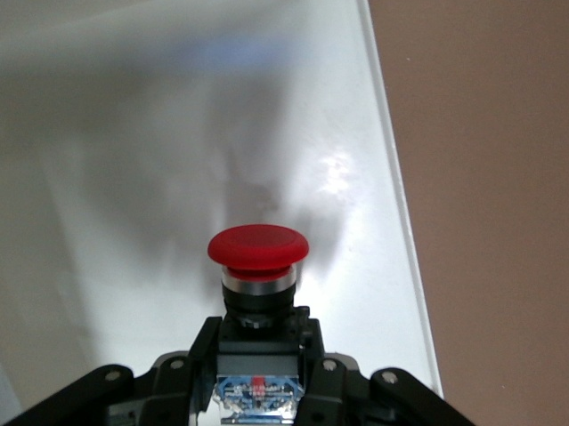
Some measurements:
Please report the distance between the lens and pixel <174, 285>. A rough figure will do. 8 in
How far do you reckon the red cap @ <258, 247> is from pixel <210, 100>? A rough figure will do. 4 in
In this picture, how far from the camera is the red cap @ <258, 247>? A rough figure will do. 5 in
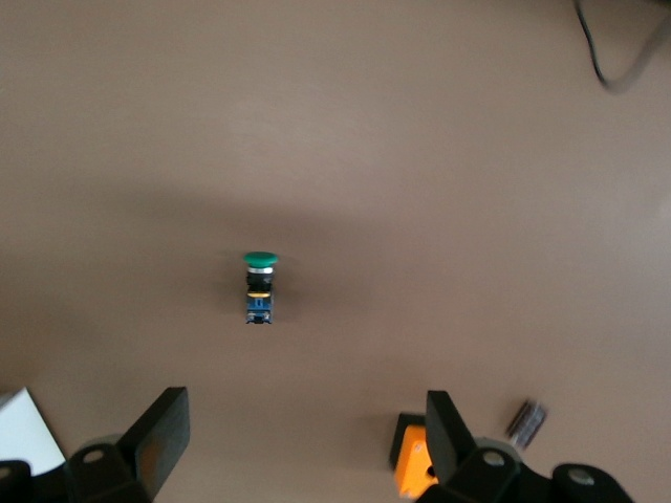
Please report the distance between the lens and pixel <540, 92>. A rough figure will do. 19 in
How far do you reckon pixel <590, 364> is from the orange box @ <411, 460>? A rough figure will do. 12 in
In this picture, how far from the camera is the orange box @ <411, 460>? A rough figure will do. 20 in
